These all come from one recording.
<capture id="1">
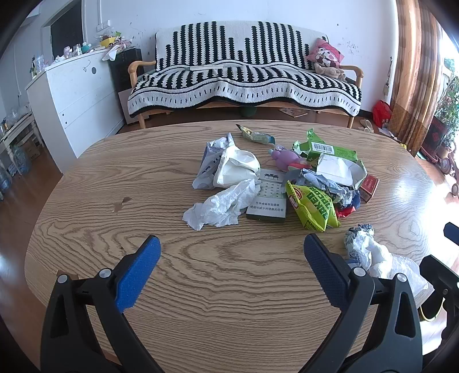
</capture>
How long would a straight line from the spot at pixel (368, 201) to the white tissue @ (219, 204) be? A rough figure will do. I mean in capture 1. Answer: 0.27 metres
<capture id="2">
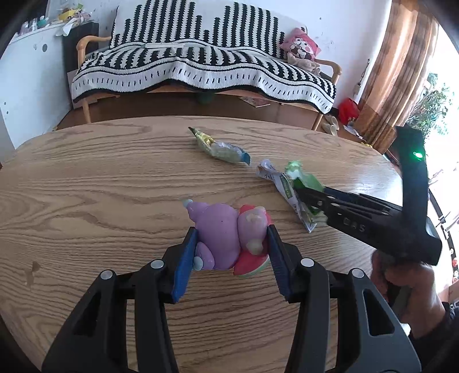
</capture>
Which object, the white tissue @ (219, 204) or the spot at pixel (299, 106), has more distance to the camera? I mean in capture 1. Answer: the spot at pixel (299, 106)
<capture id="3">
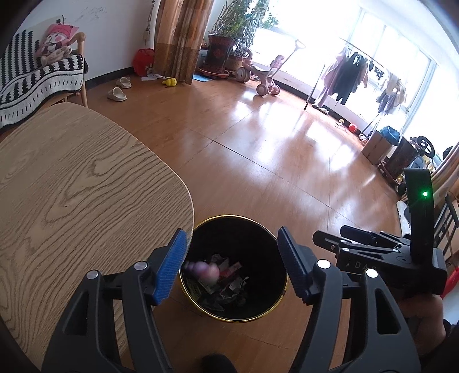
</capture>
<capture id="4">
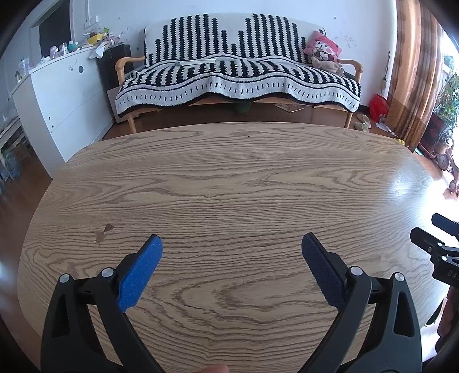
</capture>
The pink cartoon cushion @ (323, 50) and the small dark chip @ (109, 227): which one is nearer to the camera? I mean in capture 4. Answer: the small dark chip
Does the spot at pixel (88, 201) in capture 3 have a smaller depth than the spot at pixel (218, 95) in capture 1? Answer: yes
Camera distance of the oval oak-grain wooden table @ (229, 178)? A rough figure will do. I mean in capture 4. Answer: 0.29 metres
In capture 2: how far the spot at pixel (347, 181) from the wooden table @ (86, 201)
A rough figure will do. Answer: 0.42 metres
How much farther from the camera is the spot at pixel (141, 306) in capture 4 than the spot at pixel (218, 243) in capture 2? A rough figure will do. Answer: 0.04 metres
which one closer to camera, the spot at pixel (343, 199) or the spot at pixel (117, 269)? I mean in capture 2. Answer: the spot at pixel (117, 269)
